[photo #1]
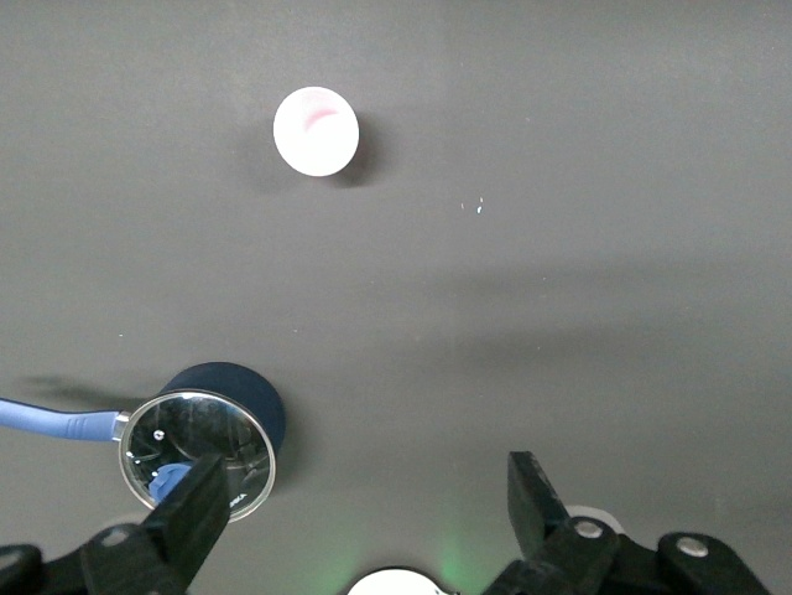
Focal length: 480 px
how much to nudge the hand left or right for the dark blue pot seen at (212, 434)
200 mm left
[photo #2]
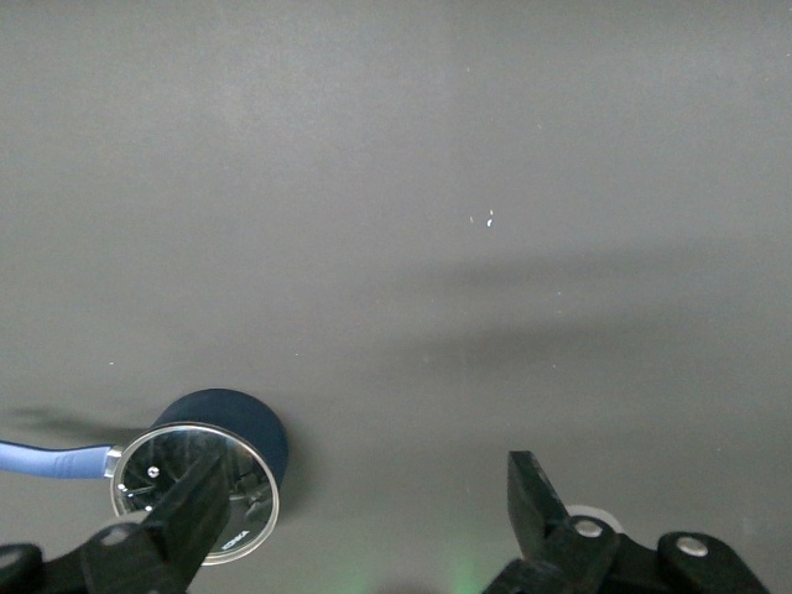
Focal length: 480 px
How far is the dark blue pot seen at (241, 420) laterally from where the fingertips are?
160 mm left
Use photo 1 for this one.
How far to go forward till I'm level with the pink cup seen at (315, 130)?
325 mm
